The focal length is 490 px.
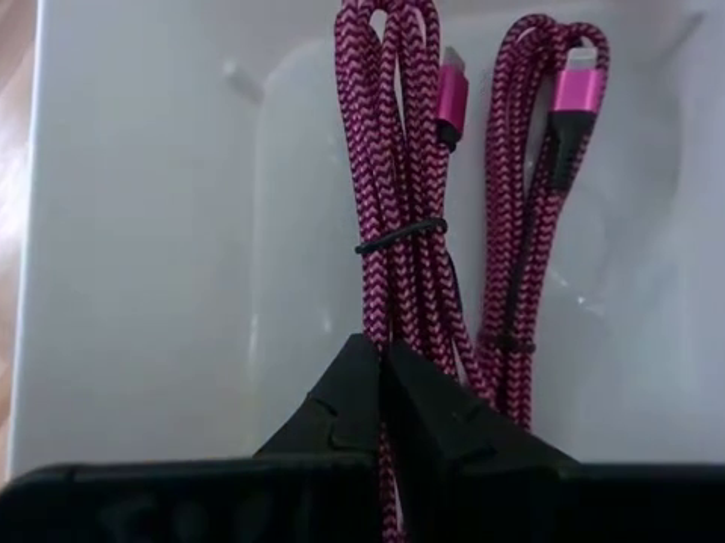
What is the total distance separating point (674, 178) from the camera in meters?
0.132

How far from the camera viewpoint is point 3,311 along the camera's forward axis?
7.42 inches

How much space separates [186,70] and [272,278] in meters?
0.065

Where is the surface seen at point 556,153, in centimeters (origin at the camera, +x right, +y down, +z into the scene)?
(4.8, -2.9, 12.3)

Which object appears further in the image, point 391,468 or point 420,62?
point 420,62

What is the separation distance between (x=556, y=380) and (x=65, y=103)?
0.135m

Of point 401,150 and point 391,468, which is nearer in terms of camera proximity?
point 391,468

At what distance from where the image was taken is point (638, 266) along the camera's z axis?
0.133 metres

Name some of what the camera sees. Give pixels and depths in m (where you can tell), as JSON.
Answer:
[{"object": "white bin", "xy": [156, 227], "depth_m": 0.118}, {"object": "pink braided USB cable", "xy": [407, 290]}]

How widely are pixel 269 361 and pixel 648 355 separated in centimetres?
10.6

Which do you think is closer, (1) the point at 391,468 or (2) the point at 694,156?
(1) the point at 391,468

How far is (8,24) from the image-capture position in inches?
7.96

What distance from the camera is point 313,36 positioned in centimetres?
16.3

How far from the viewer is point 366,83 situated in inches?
4.45

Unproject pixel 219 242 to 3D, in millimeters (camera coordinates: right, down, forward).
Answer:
(-42, -9, 142)

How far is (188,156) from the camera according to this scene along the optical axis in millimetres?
129

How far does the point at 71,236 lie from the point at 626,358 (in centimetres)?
13.6

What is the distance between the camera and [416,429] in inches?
2.99
